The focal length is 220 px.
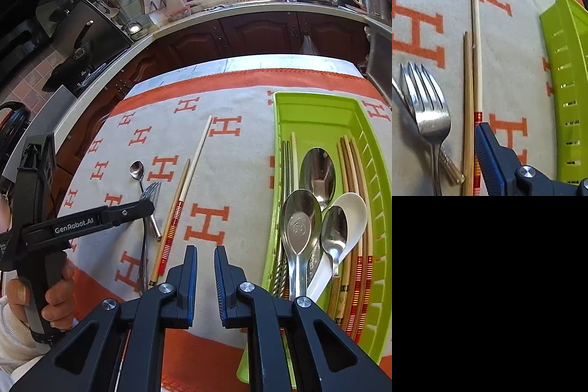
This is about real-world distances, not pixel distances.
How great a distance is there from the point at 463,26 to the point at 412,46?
53 millimetres

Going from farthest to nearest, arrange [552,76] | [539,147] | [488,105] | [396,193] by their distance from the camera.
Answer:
1. [552,76]
2. [539,147]
3. [488,105]
4. [396,193]

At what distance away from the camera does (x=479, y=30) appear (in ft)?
0.60

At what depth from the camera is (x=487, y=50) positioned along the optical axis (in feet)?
0.63

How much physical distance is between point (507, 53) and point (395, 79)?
11.2 centimetres

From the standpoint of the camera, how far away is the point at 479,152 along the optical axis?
11.1 cm

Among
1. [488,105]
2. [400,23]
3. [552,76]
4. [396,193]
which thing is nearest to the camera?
[396,193]

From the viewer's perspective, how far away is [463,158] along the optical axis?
154 millimetres

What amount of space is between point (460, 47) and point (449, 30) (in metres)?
0.02

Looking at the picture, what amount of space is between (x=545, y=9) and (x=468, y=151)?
0.750 feet

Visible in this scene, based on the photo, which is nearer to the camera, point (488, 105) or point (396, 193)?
point (396, 193)

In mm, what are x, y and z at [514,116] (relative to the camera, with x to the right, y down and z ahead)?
(22, 16, 197)

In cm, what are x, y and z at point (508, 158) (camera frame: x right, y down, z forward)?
(0.9, 2.6, 9.7)

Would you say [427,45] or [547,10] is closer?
[427,45]

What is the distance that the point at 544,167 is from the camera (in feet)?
0.71

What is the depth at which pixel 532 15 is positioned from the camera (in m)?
0.26

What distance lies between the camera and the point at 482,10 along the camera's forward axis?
0.653 feet

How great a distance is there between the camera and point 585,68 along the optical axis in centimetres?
21.7

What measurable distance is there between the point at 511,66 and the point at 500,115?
0.05 metres

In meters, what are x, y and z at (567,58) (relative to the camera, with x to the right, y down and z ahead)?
(0.088, -0.040, 0.236)

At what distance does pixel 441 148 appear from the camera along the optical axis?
0.446 feet

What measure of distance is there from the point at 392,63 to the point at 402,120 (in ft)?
0.12

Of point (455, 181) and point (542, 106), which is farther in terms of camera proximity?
point (542, 106)
